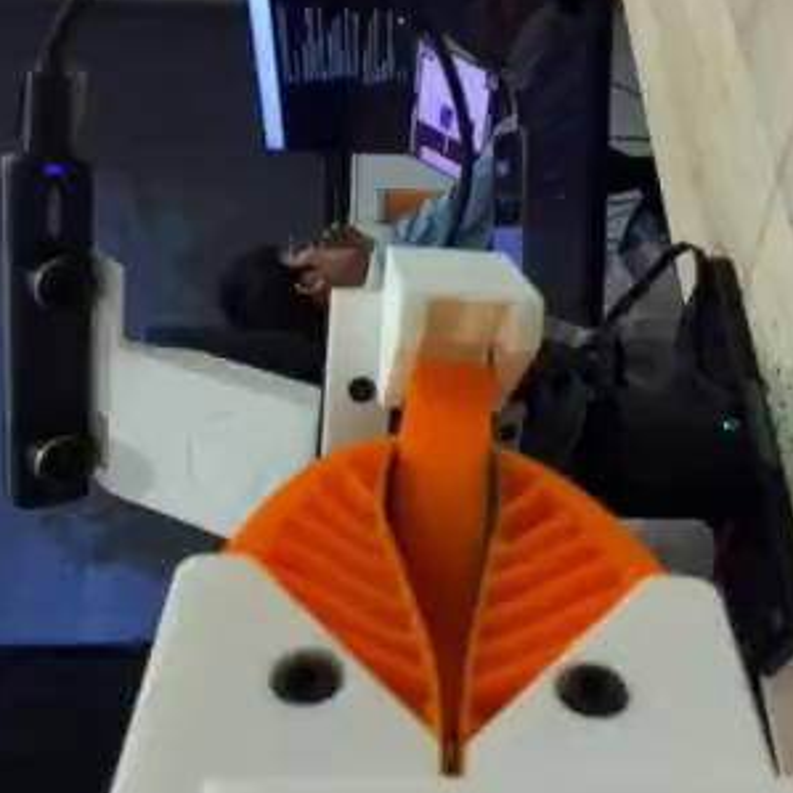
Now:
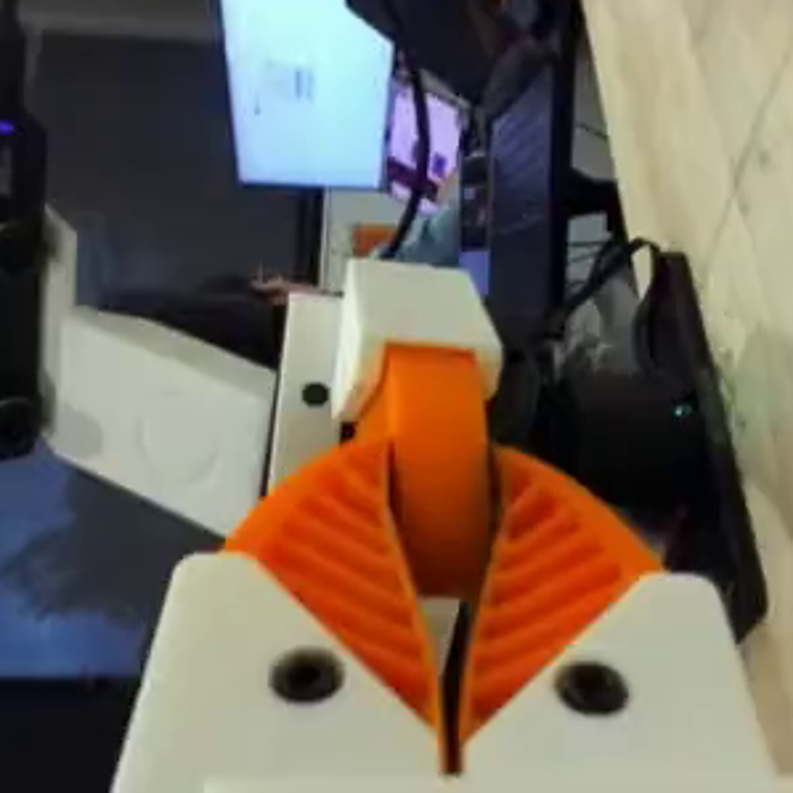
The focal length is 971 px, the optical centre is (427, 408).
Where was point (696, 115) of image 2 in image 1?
[742, 116]
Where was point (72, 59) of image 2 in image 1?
[99, 25]
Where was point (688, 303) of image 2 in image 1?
[734, 312]
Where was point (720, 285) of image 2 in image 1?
[766, 293]
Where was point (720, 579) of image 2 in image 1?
[768, 597]
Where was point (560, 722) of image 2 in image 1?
on the gripper
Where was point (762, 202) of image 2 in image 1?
out of view
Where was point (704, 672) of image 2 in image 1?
on the gripper
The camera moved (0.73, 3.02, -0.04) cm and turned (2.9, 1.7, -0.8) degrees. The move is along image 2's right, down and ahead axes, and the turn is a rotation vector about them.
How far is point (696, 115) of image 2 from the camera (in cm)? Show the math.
Same point in image 1: (742, 116)
Lens distortion: small
Without the rotation = (742, 116) rotated by (-2.9, -1.7, 0.8) degrees = (710, 175)
Shift in y = 175 - 115 = 60 px
Pixels from centre = 175 - 408 = -233 px
Depth = (focal length · move down - pixels from centre · move ahead) / shift = (971 · 3.02 - (-233) · (-0.04)) / 60 = (2932.42 - 9.32) / 60 = 2923.1 / 60 = 48.7 cm
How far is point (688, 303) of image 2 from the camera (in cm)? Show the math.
Same point in image 1: (734, 312)
Lens distortion: small
Without the rotation = (734, 312) rotated by (-2.9, -1.7, 0.8) degrees = (703, 366)
Shift in y = 366 - 303 = 63 px
Pixels from centre = 366 - 408 = -42 px
Depth = (focal length · move down - pixels from centre · move ahead) / shift = (971 · 3.02 - (-42) · (-0.04)) / 63 = (2932.42 - 1.68) / 63 = 2930.74 / 63 = 46.5 cm
